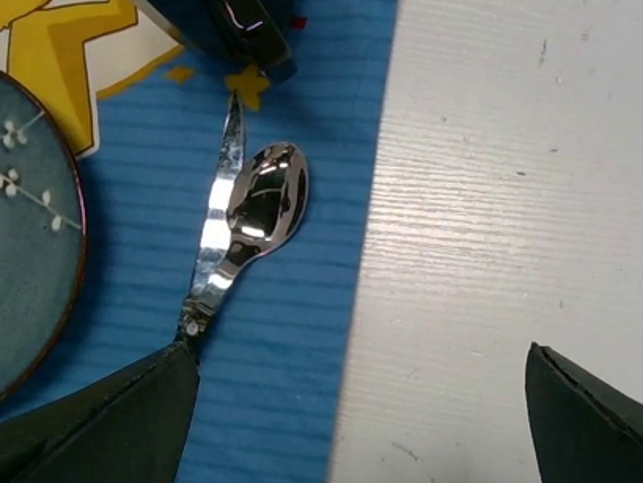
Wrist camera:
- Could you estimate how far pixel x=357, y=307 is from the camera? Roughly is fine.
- Roughly 0.33 meters from the viewpoint.
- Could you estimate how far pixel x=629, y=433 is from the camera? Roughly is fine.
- Roughly 0.08 meters from the viewpoint.
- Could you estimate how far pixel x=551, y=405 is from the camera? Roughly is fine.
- Roughly 0.12 meters from the viewpoint.
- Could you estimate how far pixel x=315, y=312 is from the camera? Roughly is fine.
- Roughly 0.33 meters from the viewpoint.
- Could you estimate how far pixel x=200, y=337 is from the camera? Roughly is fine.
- Roughly 0.34 meters from the viewpoint.
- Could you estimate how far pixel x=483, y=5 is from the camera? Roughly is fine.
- Roughly 0.35 meters from the viewpoint.
